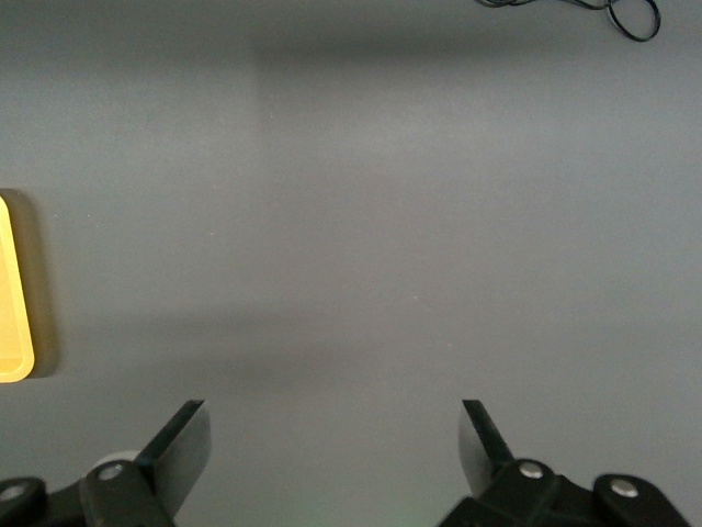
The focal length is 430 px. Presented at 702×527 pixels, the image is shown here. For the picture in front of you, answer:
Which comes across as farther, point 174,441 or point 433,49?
point 433,49

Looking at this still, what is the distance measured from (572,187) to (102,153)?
2.059ft

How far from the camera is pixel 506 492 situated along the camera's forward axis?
0.10 m

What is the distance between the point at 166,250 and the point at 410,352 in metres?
0.37

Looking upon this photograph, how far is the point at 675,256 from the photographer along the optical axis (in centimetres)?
59.7

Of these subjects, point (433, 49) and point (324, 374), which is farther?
point (324, 374)

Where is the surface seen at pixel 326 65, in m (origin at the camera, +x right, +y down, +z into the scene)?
(-0.035, -0.255, 0.540)

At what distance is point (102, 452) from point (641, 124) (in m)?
0.89

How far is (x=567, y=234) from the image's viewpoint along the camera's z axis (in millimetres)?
587

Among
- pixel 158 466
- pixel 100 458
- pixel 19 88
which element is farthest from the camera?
pixel 100 458

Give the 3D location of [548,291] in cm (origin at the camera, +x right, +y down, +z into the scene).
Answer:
(27.7, 3.7, 60.0)

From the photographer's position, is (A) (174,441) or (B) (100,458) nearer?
(A) (174,441)

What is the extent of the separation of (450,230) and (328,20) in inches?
12.26

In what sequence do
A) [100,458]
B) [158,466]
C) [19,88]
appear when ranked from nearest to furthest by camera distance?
[158,466] → [19,88] → [100,458]

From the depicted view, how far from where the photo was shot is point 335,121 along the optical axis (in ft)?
1.81

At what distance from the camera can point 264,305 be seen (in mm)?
591

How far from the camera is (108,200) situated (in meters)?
0.56

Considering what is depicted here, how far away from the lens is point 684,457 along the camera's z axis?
2.145 feet

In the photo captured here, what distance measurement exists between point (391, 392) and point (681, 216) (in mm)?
478

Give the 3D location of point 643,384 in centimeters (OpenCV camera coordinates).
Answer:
(43.4, 17.9, 63.0)

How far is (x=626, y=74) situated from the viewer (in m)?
0.55

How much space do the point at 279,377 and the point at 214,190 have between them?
0.904 ft

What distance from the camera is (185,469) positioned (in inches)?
5.24
